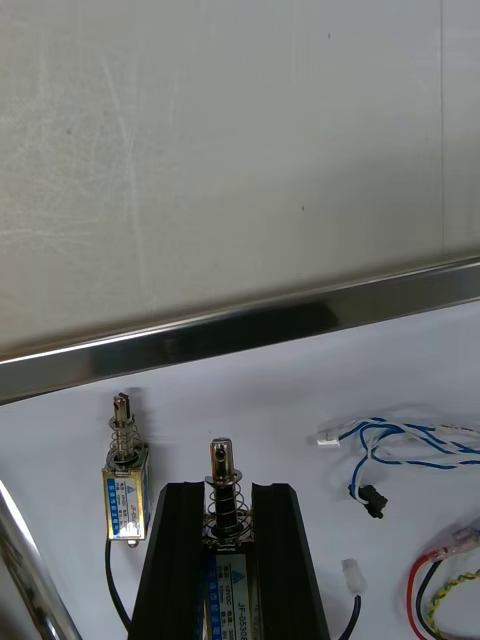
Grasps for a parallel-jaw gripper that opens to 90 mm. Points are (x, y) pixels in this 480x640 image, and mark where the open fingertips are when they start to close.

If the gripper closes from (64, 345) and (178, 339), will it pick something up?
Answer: No

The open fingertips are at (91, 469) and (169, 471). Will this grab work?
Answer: Yes

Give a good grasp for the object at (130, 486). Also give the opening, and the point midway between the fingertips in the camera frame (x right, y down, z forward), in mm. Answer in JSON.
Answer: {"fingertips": [[77, 456], [181, 454]], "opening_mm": 37, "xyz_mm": [-36, 52, 140]}

